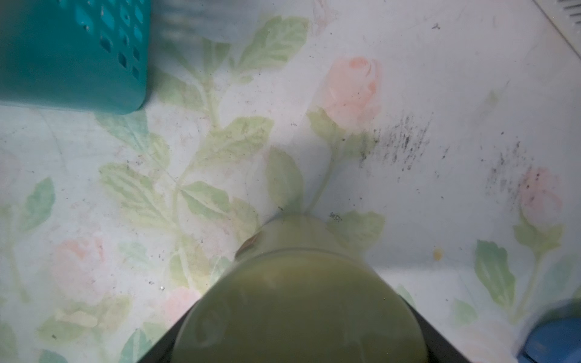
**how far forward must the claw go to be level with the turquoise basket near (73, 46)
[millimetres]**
32

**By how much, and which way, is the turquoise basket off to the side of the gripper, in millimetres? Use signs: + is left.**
87

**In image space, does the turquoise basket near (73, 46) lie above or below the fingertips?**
above

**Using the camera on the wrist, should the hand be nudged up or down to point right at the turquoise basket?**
up

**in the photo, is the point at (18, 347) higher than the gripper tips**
no

